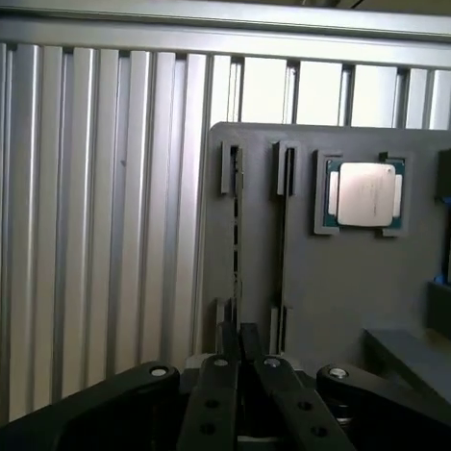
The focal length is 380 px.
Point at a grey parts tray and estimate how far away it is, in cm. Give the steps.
Pixel: (329, 287)
Endpoints: (204, 244), (442, 253)
Size in the image = sqrt((442 - 204)^2 + (253 - 244)^2) = 238 px
True size: about 17.1 cm
Depth = focal length * true size / size in the image = 380 * 17.1 / 238 = 27.3 cm
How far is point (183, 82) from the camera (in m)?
0.269
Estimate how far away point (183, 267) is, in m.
0.275
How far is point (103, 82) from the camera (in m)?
0.267
